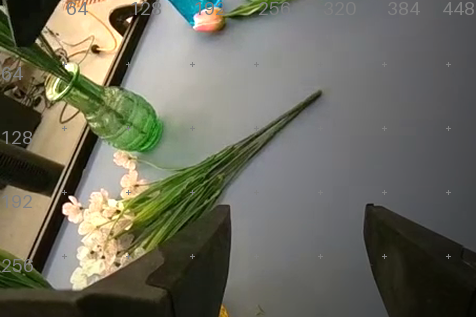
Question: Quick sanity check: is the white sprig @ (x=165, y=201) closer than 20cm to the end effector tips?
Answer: No.

